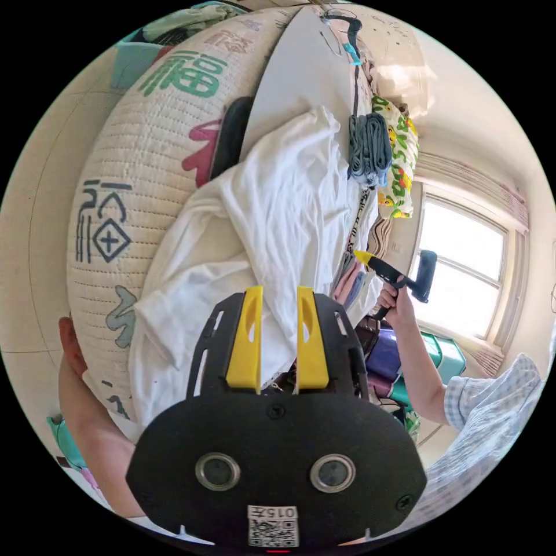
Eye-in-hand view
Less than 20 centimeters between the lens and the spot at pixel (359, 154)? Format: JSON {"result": false}
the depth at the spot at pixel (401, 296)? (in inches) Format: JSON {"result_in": 11.8}
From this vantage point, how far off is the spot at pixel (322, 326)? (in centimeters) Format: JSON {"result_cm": 8.6}
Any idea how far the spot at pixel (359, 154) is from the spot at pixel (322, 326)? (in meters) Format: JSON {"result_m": 0.670}
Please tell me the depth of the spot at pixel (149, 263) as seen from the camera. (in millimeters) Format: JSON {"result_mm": 128}
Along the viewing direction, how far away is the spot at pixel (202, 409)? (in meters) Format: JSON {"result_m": 0.043}
